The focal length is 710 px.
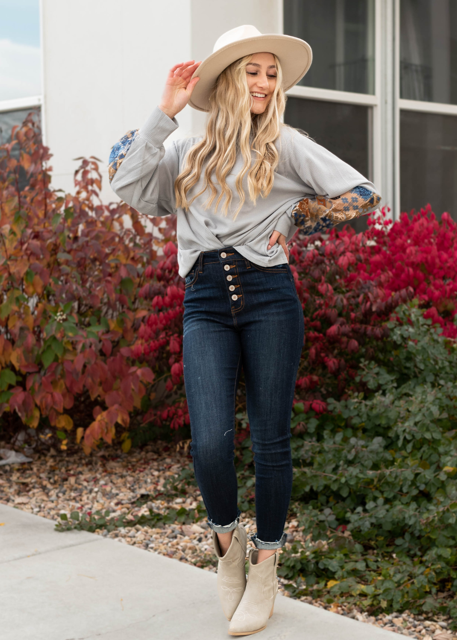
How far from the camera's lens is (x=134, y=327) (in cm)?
414

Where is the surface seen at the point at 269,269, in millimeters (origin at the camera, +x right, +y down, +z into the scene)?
(130, -161, 2279)

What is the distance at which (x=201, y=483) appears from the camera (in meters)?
2.26

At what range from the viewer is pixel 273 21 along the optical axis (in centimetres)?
495

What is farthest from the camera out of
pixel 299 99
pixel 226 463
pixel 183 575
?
pixel 299 99

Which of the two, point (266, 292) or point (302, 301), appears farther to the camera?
point (302, 301)

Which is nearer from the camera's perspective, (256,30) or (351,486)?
(256,30)

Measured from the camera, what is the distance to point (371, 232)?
162 inches

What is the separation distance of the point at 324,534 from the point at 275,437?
1078mm

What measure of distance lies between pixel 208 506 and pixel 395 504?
105cm

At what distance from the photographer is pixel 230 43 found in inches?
88.4

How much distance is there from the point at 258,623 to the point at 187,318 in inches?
40.2

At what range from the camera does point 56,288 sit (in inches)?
154

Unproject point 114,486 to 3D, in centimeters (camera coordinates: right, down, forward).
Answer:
(-66, 96, 410)

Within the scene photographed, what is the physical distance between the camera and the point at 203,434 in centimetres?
221

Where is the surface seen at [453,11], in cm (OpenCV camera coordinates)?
(187, -256, 592)

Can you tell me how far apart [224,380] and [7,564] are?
1.41m

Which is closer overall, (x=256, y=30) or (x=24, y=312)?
(x=256, y=30)

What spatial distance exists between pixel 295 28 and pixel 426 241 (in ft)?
6.71

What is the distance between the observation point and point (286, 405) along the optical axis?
7.52 feet

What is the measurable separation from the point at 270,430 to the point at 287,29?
3686 mm

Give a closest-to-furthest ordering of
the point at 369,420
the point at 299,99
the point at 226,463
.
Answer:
the point at 226,463 < the point at 369,420 < the point at 299,99

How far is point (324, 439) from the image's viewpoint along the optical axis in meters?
3.62
